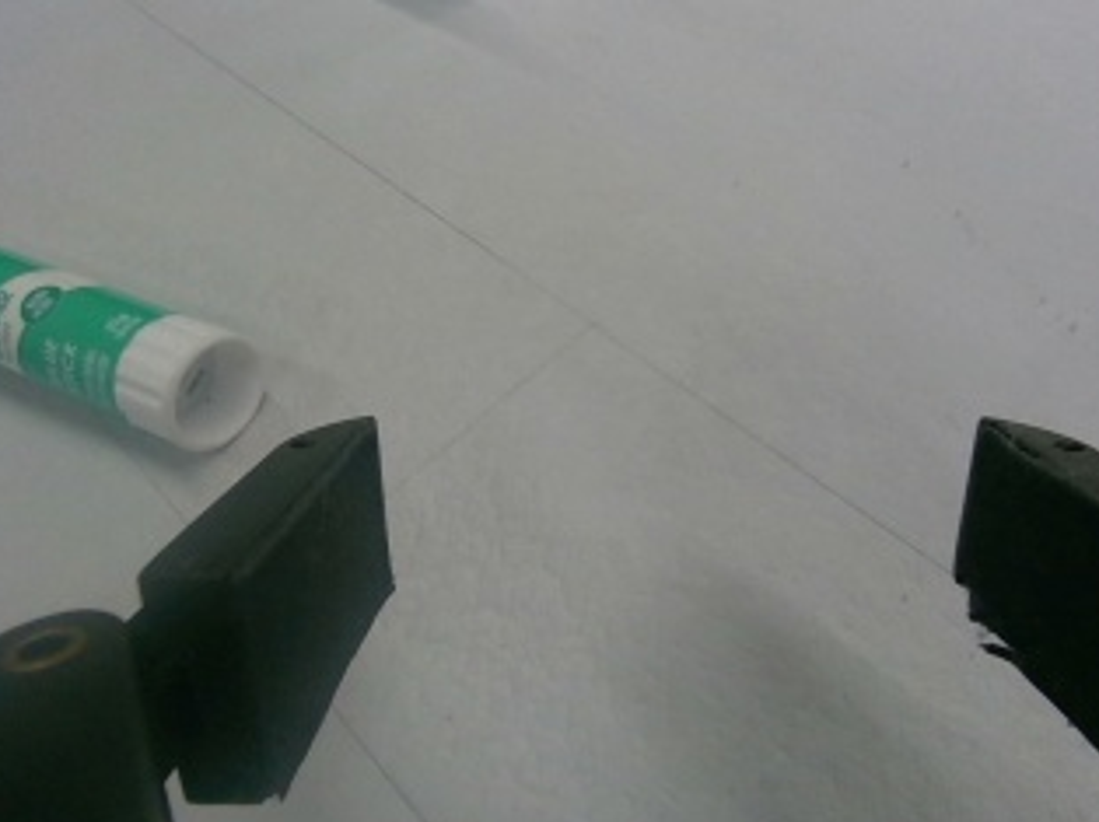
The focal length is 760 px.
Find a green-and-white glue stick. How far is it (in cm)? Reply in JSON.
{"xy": [138, 358], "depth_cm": 14.7}
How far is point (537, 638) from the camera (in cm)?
14.1
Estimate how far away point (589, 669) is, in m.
0.14
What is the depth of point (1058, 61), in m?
0.23
